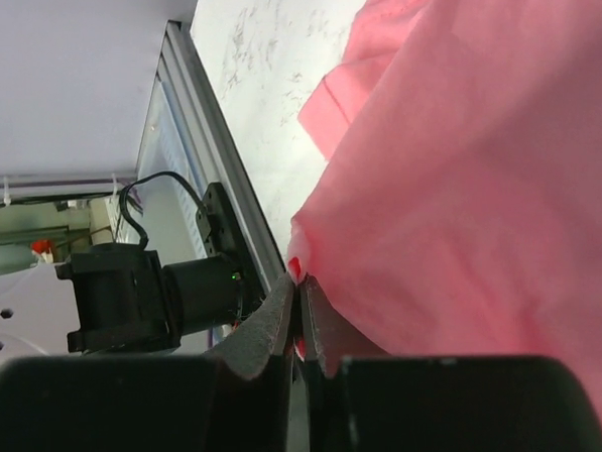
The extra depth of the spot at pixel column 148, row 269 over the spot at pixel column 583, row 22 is 7.1 inches.
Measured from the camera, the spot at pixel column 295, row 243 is 5.9 inches away.
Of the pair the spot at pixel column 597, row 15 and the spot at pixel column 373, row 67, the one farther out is the spot at pixel column 373, row 67.
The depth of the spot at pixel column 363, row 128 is 6.7 inches.
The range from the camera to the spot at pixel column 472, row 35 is 5.9 inches.
